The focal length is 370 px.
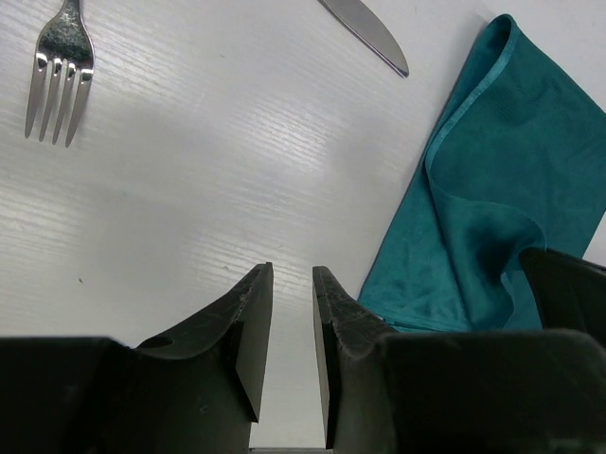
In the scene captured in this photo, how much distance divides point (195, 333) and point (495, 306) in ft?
1.032

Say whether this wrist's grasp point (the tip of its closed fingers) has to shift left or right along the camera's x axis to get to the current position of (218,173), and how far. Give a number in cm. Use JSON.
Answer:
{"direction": "left", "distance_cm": 4.6}

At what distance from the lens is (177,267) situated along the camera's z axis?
0.225m

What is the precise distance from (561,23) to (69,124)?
1.172 ft

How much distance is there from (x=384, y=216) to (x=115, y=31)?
0.657 ft

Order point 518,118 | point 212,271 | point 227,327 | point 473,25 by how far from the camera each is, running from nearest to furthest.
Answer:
point 227,327, point 212,271, point 473,25, point 518,118

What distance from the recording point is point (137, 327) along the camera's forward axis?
22.5 centimetres

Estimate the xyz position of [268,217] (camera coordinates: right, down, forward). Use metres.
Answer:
(-0.024, -0.010, 0.239)

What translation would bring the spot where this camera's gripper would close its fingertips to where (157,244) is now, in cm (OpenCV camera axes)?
(-8.1, -0.9, 6.7)

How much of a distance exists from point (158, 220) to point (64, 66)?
0.286ft

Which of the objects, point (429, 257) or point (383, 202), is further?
point (429, 257)

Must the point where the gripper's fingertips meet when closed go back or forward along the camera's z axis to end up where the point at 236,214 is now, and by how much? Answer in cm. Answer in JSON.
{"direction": "forward", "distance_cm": 8.1}

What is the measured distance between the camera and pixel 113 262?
0.209 meters

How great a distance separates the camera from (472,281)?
1.026 feet

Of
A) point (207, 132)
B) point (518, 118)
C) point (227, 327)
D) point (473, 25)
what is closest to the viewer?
point (227, 327)

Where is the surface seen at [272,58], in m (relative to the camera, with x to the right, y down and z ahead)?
(-0.019, -0.100, 0.212)

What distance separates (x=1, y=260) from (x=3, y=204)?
0.096 ft

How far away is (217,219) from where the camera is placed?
22.6 cm

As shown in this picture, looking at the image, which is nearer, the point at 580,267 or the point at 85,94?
the point at 85,94

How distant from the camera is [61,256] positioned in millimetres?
197

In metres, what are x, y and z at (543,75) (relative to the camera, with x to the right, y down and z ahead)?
(0.187, -0.124, 0.288)

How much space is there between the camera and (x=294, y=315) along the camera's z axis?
0.269 metres

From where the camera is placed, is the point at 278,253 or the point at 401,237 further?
the point at 401,237

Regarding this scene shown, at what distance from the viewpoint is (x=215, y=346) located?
2.71 inches

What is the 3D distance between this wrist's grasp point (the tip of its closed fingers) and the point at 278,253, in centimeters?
10.1

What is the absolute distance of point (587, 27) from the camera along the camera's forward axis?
0.304 meters

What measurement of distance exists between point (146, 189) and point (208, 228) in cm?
4.2
